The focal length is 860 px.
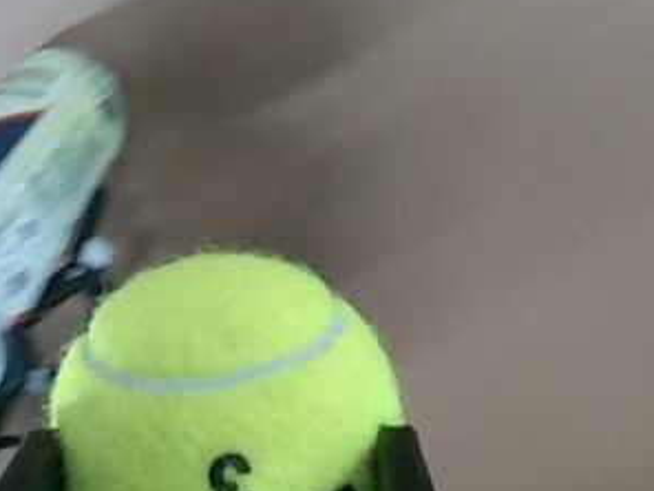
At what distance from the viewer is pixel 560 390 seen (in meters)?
0.552

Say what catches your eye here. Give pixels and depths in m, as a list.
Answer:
- yellow-green tennis ball (224, 441): 0.139 m

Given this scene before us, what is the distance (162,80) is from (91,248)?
0.098 meters

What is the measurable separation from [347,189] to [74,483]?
13.72 inches

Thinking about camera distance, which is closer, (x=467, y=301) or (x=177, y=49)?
(x=177, y=49)

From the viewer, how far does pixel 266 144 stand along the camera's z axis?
471 millimetres

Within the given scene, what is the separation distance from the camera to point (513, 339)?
53.4 centimetres

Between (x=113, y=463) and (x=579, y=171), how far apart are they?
0.376m

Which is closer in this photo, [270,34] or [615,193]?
[270,34]

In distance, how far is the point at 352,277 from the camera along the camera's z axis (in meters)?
0.517

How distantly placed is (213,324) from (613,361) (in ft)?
1.433

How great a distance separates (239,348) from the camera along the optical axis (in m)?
0.146

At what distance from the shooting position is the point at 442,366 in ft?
1.803

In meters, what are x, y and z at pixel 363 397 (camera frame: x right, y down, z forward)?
(0.006, 0.026, 0.152)

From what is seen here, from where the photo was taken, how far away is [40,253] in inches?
13.42

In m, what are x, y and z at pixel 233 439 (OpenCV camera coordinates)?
(-0.015, 0.030, 0.140)

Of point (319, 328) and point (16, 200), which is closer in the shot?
point (319, 328)

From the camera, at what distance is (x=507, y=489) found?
0.603m
